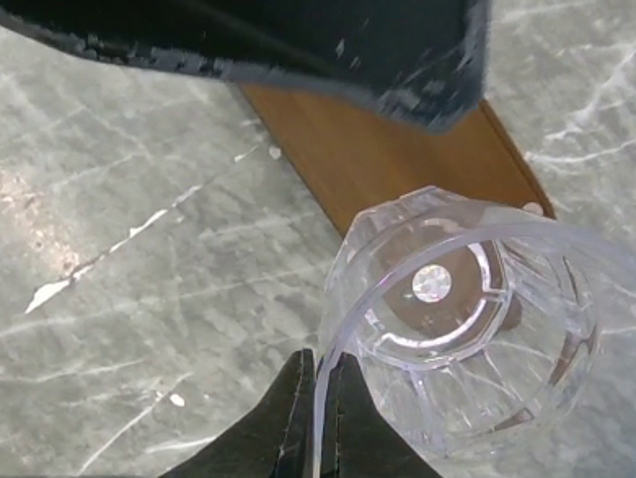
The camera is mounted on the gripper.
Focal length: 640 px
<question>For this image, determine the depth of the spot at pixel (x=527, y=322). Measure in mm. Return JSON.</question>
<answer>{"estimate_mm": 161}</answer>
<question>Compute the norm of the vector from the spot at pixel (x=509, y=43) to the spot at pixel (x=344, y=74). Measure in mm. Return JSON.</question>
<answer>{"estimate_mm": 291}</answer>
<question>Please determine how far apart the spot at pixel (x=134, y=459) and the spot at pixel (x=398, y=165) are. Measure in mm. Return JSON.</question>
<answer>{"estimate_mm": 210}</answer>
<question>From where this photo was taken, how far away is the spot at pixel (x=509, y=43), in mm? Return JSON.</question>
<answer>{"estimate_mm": 360}</answer>
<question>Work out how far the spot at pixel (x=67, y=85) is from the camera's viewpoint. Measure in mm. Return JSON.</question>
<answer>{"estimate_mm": 339}</answer>
